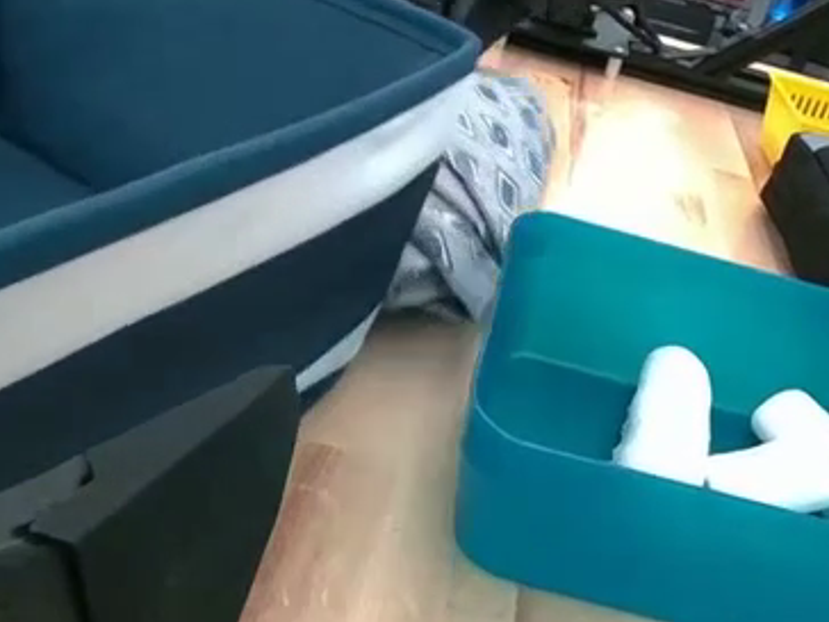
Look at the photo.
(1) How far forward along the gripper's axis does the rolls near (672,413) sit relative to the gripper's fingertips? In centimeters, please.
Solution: about 13.7 cm
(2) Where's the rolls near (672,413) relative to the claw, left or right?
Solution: right
